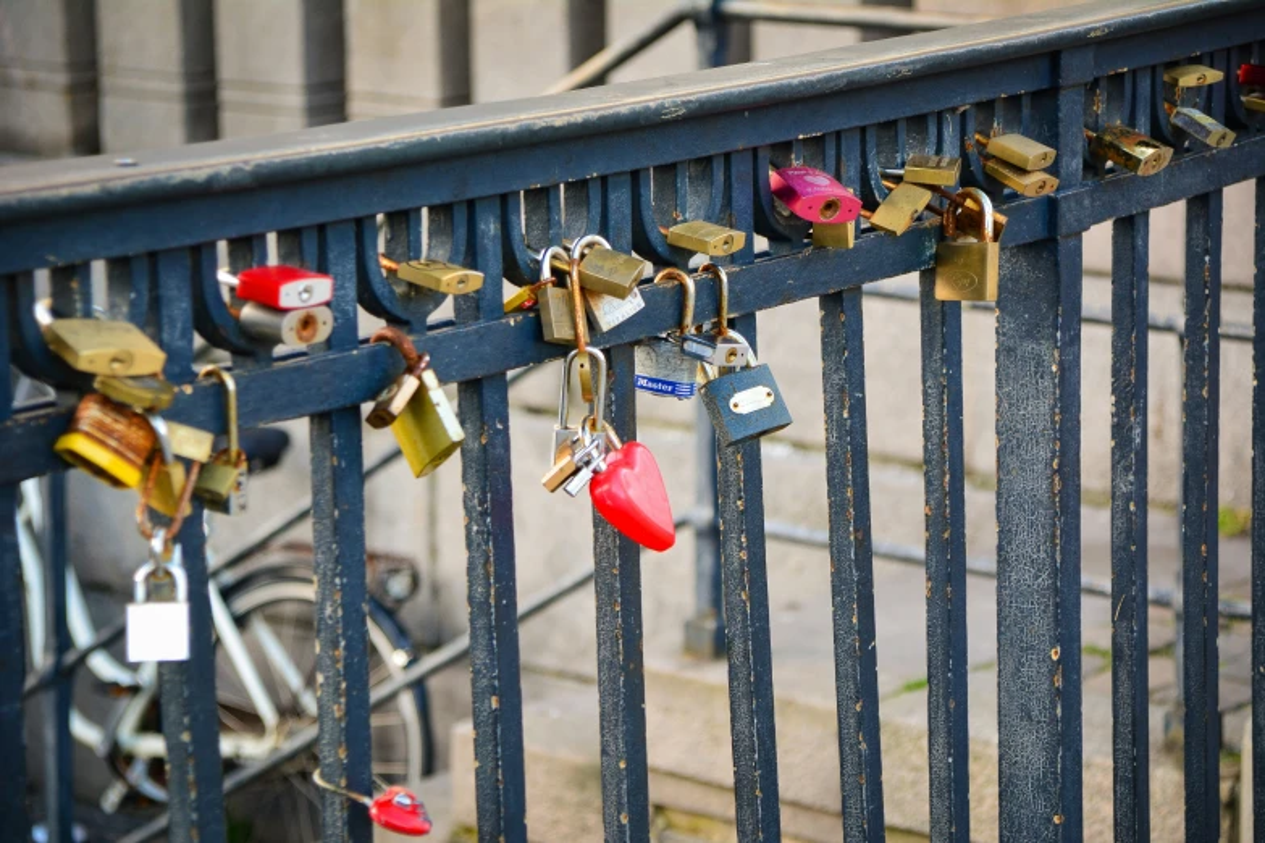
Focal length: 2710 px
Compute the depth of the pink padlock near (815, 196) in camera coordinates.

5.2 ft.

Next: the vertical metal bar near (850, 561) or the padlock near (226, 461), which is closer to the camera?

The padlock.

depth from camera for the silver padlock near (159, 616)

4.3 ft.

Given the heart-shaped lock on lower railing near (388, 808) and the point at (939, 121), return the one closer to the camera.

The heart-shaped lock on lower railing near (388, 808).

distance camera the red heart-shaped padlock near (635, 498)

4.9 ft.

